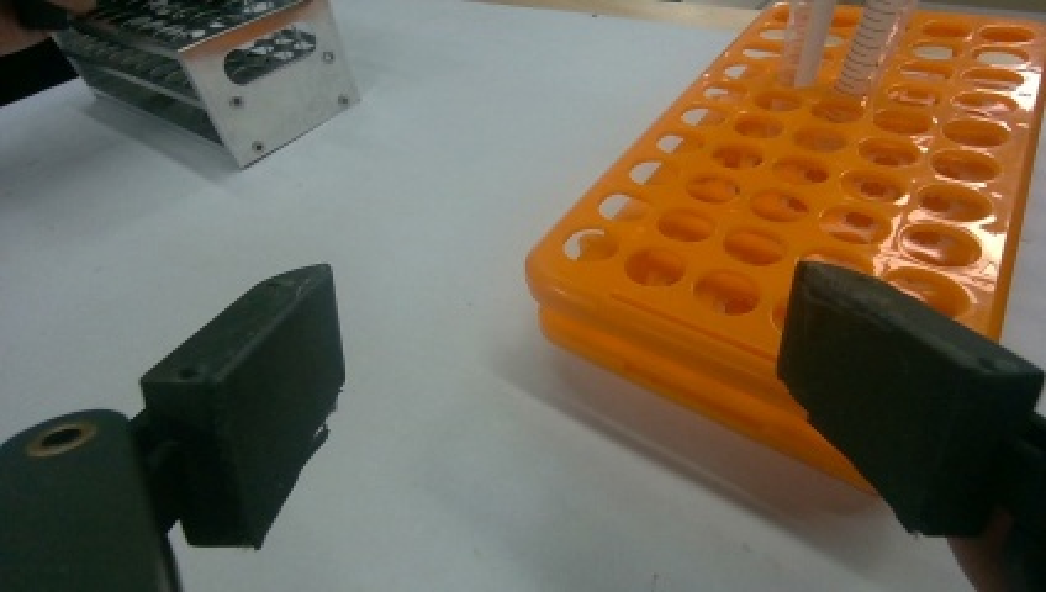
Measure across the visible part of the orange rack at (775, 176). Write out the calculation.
Real size ≈ 12.7 cm
Opposite edges: (661, 118), (1008, 284)
Apparent size = √((1008 - 661)² + (284 - 118)²) = 385 px
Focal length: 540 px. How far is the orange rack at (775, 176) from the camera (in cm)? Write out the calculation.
Distance from the camera = focal length · real size / apparent size = 540 · 12.7 / 385 = 17.8 cm
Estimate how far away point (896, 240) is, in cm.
15.7
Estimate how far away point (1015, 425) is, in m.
0.06
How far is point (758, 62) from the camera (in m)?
0.24
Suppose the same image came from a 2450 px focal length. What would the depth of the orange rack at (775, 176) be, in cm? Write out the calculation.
Distance from the camera = focal length · real size / apparent size = 2450 · 12.7 / 385 = 80.8 cm
